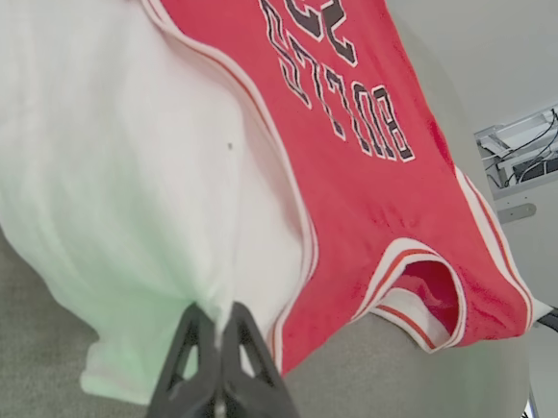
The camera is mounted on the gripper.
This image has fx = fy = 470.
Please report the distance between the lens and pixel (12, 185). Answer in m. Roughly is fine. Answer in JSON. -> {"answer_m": 0.13}
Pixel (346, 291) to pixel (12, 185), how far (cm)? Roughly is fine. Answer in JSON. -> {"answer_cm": 16}
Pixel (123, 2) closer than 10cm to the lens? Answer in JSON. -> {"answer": false}
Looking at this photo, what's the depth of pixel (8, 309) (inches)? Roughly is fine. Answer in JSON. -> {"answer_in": 5}
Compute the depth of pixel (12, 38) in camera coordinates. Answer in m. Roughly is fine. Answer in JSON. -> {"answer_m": 0.15}
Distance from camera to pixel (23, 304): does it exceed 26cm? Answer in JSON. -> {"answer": false}
